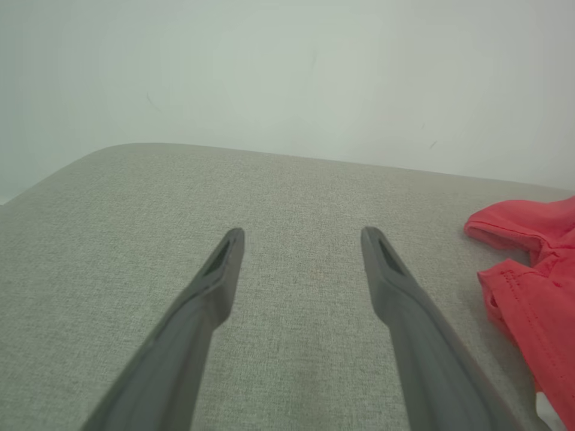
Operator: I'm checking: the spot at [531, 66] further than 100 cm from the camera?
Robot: nope
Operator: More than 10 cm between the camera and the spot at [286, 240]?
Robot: yep
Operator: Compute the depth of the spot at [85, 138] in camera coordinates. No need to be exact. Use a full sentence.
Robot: The spot at [85, 138] appears at a camera distance of 65 cm.
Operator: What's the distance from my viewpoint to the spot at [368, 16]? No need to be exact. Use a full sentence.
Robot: The spot at [368, 16] lies at roughly 50 cm from the camera.
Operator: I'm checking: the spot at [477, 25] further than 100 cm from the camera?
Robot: nope
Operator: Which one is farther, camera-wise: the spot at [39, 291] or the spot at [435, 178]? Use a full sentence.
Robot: Of the spot at [39, 291] and the spot at [435, 178], the one sitting further away is the spot at [435, 178].
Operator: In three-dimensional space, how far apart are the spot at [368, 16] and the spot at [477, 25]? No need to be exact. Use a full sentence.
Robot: Taking depth into account, the spot at [368, 16] and the spot at [477, 25] are 19 cm apart.
